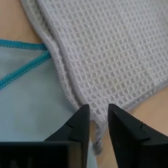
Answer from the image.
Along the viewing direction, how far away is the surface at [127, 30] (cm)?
I'd say 17.6 cm.
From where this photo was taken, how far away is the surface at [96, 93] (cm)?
Somewhere near 14.5 cm.
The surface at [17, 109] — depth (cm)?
13.1 cm or so.
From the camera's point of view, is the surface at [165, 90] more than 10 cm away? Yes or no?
yes
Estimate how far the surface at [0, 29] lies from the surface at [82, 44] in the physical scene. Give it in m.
I'd say 0.080 m.
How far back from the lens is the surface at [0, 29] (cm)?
It's roughly 14.4 cm from the lens.
